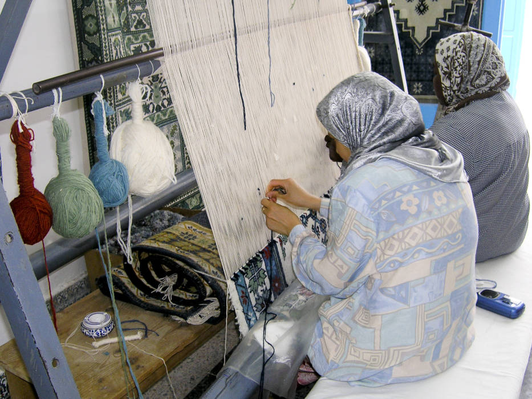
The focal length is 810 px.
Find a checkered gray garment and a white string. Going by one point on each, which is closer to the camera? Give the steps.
Checkered gray garment: at (493, 168), depth: about 274.3 cm
White string: at (226, 320), depth: about 243.6 cm
Comparison: 243.6 < 274.3
Closer to the camera: white string
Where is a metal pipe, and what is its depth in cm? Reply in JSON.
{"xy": [109, 224], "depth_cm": 289.0}
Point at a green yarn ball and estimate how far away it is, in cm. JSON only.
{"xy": [72, 191], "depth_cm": 197.7}
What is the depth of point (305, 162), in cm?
264.7
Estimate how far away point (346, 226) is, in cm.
207.6
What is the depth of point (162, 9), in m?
2.029
